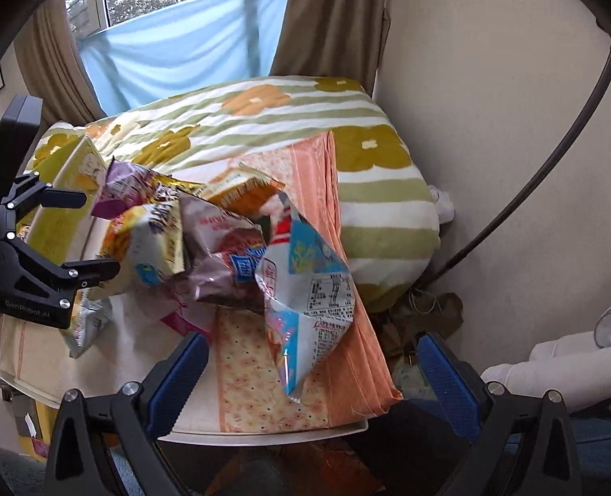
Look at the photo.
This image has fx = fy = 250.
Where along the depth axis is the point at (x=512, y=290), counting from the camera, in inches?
16.1in
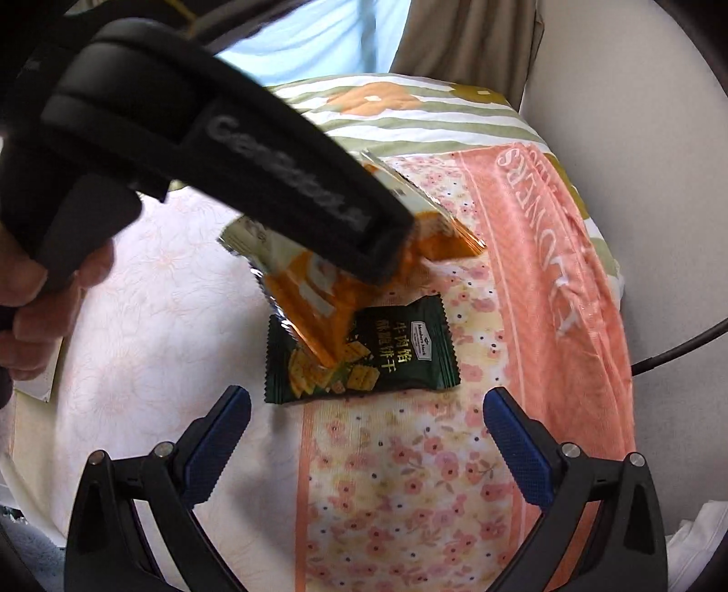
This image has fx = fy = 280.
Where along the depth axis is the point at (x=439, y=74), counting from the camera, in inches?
28.1in
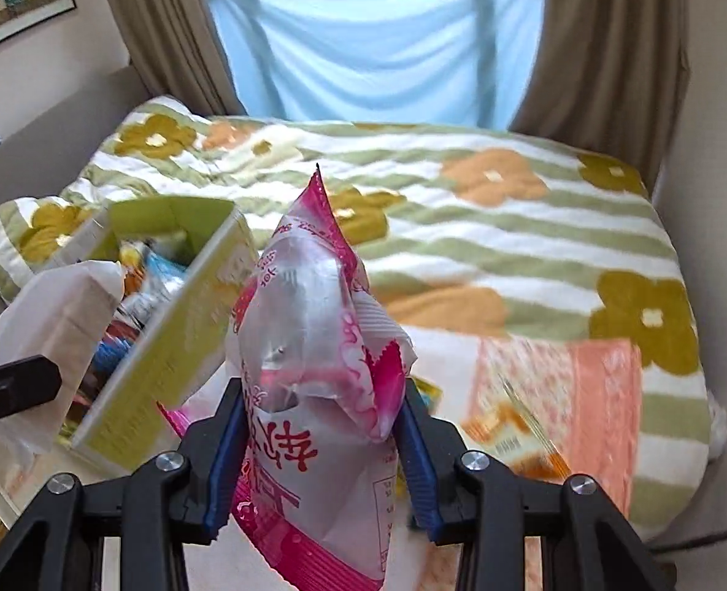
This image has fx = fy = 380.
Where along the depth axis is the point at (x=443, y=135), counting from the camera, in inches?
36.6in
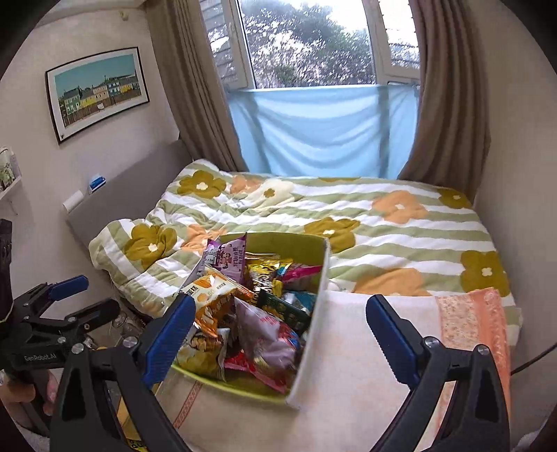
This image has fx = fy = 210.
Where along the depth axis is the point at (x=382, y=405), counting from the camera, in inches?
8.5in
